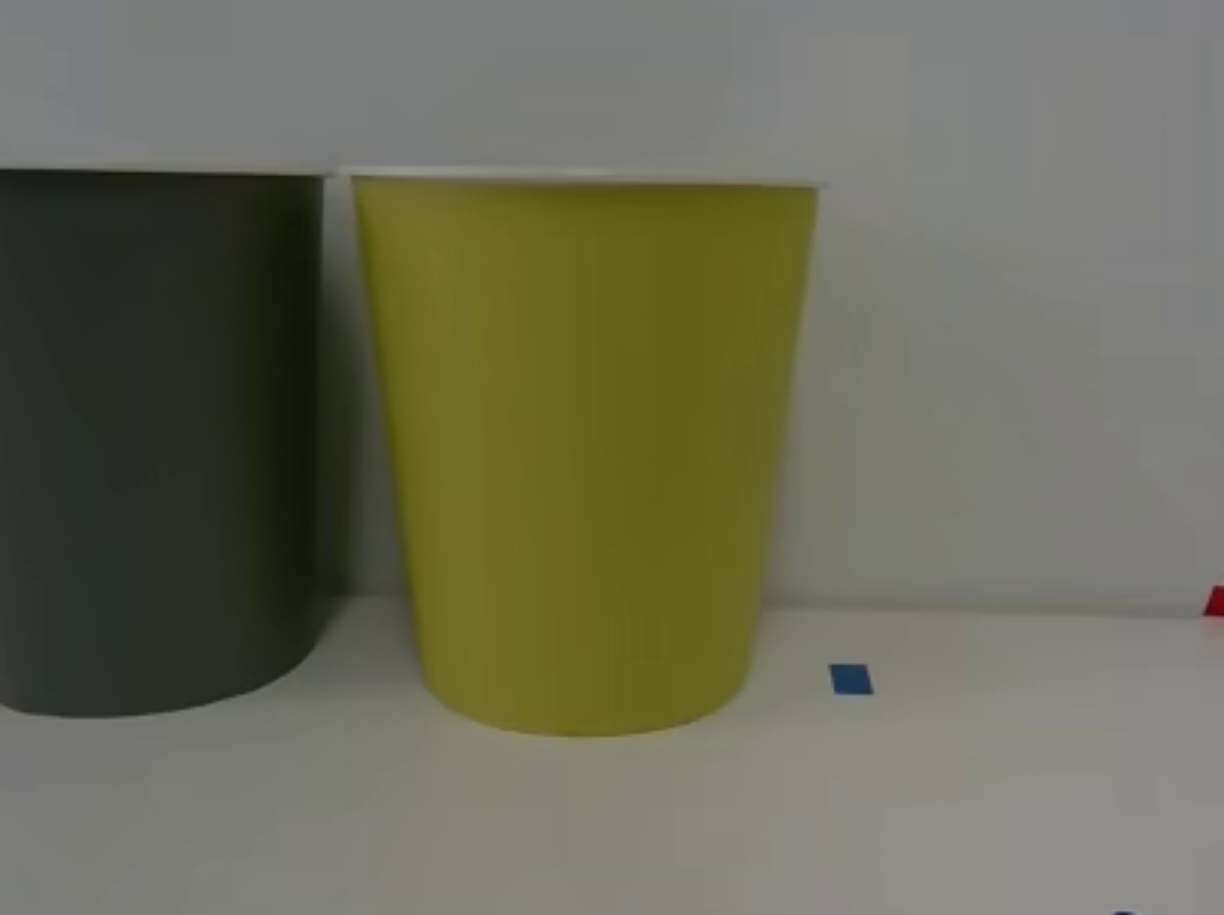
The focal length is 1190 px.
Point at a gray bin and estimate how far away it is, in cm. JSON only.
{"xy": [128, 439], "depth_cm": 47.3}
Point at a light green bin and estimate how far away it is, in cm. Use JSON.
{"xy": [581, 451], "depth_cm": 45.9}
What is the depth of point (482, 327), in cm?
44.1
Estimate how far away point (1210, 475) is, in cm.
66.0
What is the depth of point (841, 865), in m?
0.422
